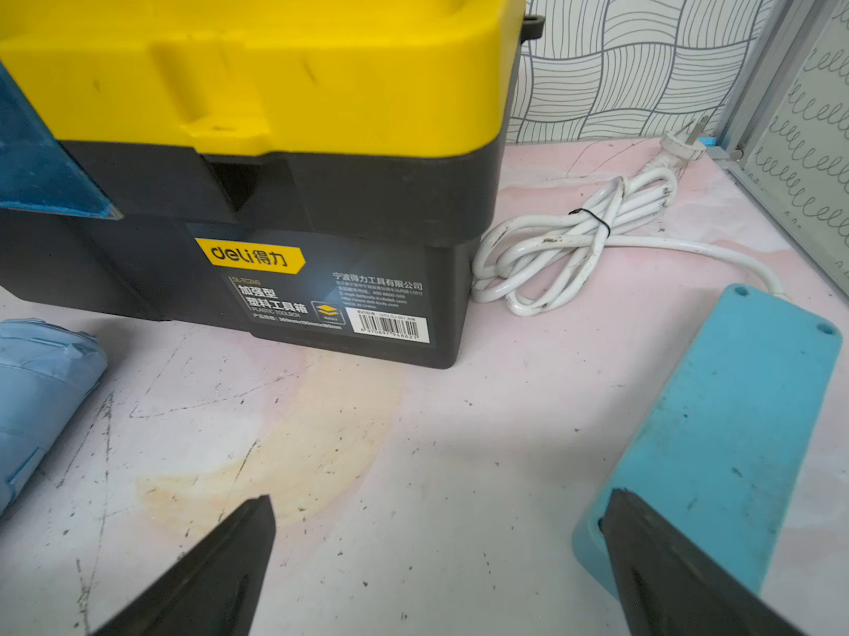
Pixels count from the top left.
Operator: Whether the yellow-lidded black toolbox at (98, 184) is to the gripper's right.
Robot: No.
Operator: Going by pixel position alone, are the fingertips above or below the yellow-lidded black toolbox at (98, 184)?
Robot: Below.
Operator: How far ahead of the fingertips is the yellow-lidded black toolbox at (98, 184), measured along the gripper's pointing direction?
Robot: 3 inches.
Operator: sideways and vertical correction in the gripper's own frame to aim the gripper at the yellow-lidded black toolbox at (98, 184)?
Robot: 5 inches to the left; 3 inches up.
